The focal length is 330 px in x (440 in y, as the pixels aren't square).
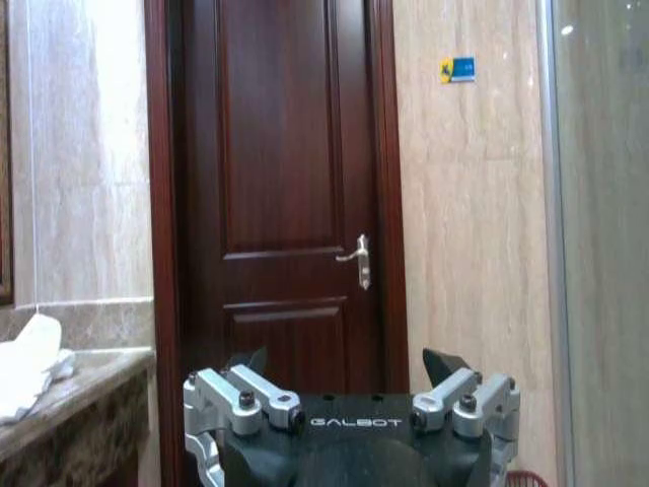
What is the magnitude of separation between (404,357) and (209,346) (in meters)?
0.653

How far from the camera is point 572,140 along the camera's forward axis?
106.7cm

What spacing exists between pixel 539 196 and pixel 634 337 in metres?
0.397

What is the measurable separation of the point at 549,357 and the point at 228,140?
1.200 m

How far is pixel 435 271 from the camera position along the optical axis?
106.9cm

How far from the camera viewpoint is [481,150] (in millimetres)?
1089

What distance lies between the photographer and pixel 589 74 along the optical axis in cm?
104.4

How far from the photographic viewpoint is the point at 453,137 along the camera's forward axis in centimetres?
108.8

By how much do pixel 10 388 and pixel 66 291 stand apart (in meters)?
0.422

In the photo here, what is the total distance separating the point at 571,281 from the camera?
1.058 metres

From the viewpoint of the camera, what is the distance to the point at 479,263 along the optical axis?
1.074m

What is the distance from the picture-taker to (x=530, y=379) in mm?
1063

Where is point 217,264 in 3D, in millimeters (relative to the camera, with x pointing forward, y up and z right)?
(1131, -43, -389)

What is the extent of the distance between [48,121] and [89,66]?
18.2 centimetres

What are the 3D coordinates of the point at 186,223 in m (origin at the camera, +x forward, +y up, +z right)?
(1.114, 0.061, -0.491)

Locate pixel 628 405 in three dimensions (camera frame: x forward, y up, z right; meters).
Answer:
(0.977, -0.353, 0.887)

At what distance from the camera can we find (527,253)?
3.545ft

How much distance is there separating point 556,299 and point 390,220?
568 mm
